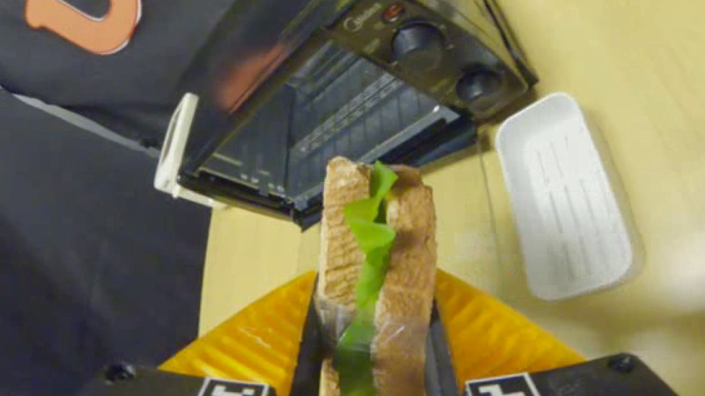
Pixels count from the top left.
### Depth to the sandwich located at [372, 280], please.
That's 11.2 cm.

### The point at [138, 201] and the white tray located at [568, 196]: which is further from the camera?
The point at [138, 201], it's more distant.

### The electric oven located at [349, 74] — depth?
Close to 50.6 cm.

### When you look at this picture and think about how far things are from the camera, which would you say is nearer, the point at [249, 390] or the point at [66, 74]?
The closer one is the point at [249, 390].

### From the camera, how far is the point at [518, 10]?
About 37.1 cm.

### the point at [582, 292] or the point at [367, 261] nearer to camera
The point at [367, 261] is the nearer one.

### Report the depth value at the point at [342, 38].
It's about 25.8 cm away.

